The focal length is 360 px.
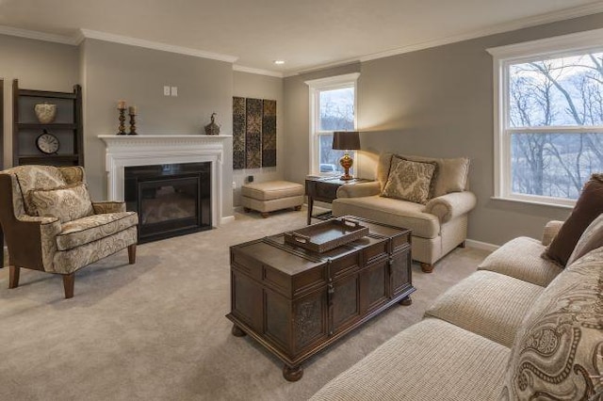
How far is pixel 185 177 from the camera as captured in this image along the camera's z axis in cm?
468

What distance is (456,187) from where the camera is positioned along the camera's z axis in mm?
3826

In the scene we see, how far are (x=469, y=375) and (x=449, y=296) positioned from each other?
58 centimetres

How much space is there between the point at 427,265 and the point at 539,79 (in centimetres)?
217

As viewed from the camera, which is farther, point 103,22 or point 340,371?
point 103,22

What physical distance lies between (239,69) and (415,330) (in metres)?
5.11

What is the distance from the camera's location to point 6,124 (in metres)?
3.81

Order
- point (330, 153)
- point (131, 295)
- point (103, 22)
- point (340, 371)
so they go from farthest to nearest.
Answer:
point (330, 153), point (103, 22), point (131, 295), point (340, 371)

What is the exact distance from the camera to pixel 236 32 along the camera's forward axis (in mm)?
3895

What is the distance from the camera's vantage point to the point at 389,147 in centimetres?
482

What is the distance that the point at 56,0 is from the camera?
304 centimetres

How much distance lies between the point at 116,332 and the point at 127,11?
9.03 ft

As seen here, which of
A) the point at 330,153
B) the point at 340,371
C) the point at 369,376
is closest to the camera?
the point at 369,376

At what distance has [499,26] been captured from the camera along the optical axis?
3.64 metres

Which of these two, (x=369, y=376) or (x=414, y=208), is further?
(x=414, y=208)

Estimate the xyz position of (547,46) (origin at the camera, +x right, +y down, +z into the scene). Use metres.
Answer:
(2.31, -1.45, 3.41)

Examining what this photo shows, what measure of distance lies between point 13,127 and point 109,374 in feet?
10.3

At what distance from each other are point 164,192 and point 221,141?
3.42 ft

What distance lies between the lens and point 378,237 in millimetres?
2408

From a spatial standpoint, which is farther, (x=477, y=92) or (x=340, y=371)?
(x=477, y=92)

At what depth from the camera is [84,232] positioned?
2.86 m

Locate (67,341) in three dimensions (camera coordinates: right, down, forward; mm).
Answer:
(-1409, 848, 2184)

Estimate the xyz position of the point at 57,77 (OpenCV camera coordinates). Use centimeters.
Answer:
(-277, -139, 411)
